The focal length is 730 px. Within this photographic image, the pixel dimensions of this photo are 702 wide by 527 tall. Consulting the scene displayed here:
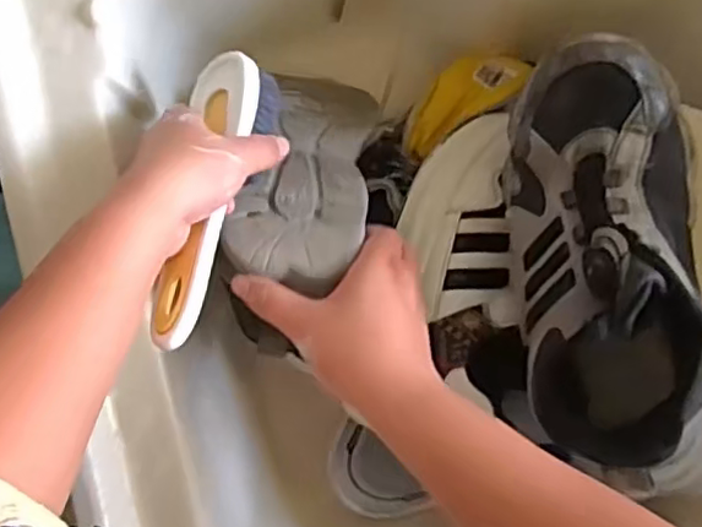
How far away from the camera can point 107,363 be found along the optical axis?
317 millimetres

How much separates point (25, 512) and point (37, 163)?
0.213m

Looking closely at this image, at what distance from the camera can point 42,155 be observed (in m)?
0.398

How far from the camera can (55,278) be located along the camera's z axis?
12.00 inches

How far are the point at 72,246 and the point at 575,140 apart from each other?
0.310m

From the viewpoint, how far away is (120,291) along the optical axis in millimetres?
322

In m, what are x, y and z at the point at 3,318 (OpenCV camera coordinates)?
(-0.149, 0.023, 0.291)

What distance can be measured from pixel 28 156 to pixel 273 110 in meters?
0.150

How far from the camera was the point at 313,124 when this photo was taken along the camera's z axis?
51.7 cm

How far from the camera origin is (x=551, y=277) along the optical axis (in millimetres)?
465

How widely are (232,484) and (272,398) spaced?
16.7cm

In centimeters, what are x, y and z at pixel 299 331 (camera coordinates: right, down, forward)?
(-3.1, 3.4, 38.6)

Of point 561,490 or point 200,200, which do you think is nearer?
point 561,490

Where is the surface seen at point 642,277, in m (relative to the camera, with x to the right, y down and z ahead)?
(0.140, 0.005, 0.396)

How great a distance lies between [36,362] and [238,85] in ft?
0.691

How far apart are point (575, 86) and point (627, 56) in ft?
0.104

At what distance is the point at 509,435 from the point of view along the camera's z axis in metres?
0.338

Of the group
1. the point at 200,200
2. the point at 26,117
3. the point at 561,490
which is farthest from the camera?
the point at 26,117

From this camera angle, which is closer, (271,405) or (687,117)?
(687,117)

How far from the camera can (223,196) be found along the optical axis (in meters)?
0.370

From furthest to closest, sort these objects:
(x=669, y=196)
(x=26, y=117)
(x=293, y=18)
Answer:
1. (x=293, y=18)
2. (x=669, y=196)
3. (x=26, y=117)

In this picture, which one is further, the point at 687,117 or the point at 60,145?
the point at 687,117

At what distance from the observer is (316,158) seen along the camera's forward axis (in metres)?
0.478
